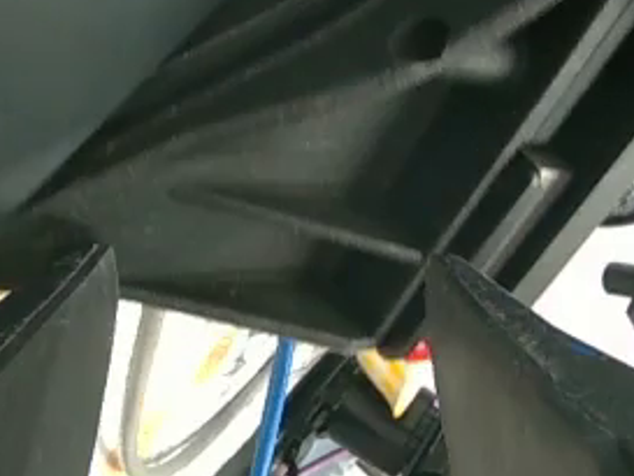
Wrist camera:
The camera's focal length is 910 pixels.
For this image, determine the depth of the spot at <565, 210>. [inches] 6.5 inches
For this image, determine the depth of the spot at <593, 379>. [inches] 3.7 inches
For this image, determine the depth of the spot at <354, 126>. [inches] 6.1 inches
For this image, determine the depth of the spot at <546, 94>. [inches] 5.9 inches
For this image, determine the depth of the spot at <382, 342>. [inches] 7.0 inches
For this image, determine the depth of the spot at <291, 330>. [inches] 6.8 inches
